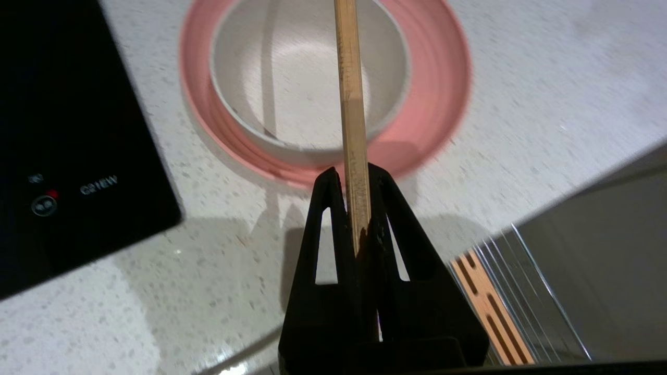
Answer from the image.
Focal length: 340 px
Check whether the distance from the camera to the cream-white bowl located at <307, 77> exceeds 500 millimetres. Answer: No.
If I'm looking through this camera, how far away is the speckled white counter located at <521, 104>? Use millimeters. No need to be exact. Write numbers in words. Answer: Two hundred forty-five millimetres.
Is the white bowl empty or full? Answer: The white bowl appears to be empty.
Report the depth value at the surface at <609, 102>. Use millimeters. No need to be exact. Write numbers in words. Answer: Two hundred forty-nine millimetres.
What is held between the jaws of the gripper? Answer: A light-brown wooden stick
From this vantage point, how far off is the surface at <478, 112>? Use millimeters. No need to be exact. Write numbers in words. Answer: Two hundred forty-three millimetres.
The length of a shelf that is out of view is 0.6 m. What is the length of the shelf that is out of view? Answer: The length of the shelf is 0.6 m.
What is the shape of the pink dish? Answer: The pink dish is round.
